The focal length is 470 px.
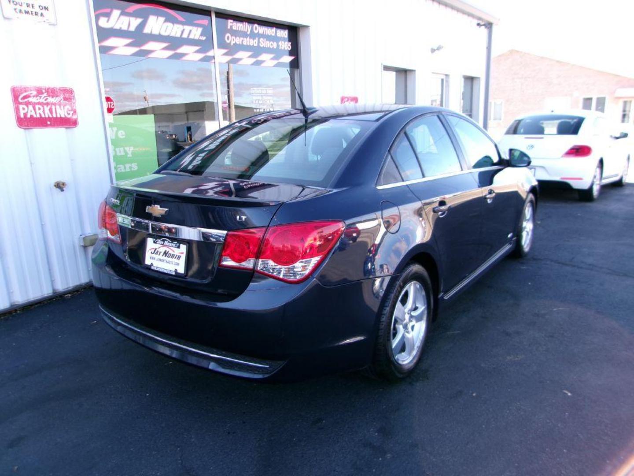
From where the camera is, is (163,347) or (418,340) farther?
(418,340)

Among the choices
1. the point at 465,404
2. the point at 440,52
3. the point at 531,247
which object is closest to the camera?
the point at 465,404

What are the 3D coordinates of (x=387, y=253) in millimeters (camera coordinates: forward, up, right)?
(2559, -82, 380)

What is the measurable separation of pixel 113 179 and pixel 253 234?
3184mm

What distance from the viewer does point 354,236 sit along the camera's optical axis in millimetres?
2375

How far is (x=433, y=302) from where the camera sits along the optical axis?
323 cm

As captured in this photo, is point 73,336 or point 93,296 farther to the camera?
point 93,296

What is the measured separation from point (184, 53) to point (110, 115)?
1.35 m

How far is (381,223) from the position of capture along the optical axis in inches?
101

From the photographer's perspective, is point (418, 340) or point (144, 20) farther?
point (144, 20)

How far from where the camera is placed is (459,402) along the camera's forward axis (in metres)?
2.75

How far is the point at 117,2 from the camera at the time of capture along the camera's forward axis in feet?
16.3

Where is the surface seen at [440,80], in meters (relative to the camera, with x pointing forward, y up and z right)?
(11.45, 3.80, 3.00)

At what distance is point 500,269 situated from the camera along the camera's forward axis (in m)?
5.07

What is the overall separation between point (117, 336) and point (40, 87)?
2.27m

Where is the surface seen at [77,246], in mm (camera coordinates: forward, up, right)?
(4527, -82, -2297)

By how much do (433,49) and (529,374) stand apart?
901cm

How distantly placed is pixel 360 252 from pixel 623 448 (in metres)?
1.62

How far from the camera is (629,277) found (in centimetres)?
470

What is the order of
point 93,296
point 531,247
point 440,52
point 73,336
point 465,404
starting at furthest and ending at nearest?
point 440,52 > point 531,247 > point 93,296 > point 73,336 > point 465,404

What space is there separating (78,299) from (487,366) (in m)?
3.61

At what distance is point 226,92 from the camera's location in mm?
6312

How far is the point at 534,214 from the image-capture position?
18.4ft
